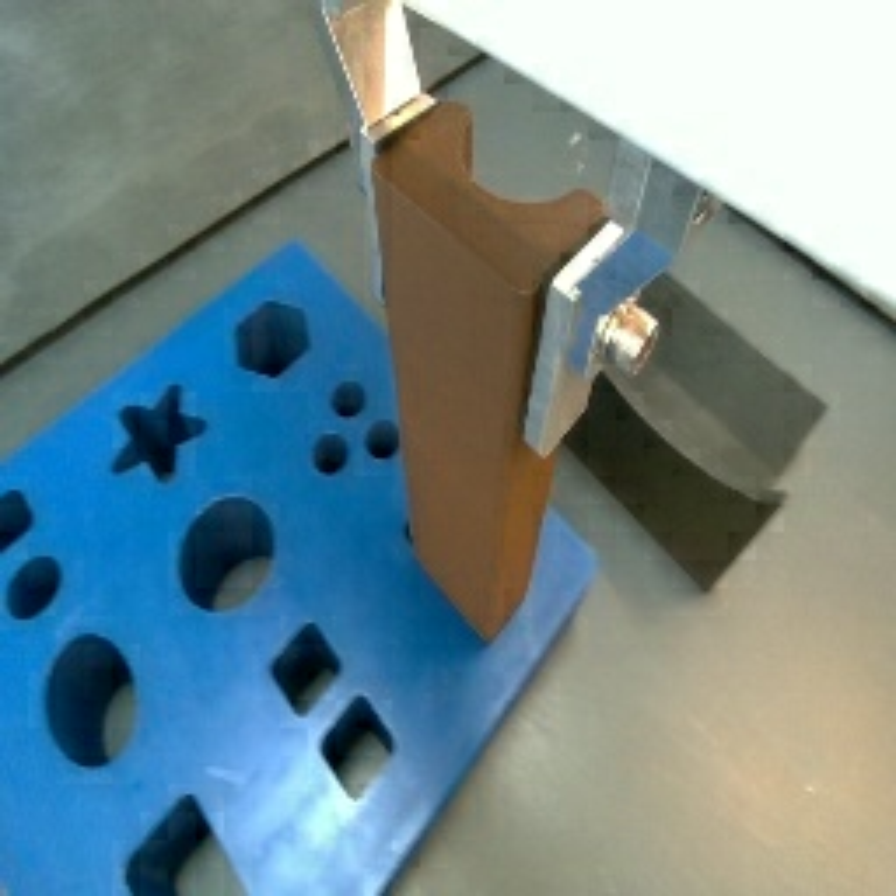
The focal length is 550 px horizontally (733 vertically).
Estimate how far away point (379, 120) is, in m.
0.136
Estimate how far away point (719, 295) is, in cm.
39.8
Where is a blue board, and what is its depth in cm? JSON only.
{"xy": [260, 435], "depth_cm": 27.6}
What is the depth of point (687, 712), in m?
0.274
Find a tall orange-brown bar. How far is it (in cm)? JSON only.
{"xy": [467, 271], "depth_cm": 12.2}
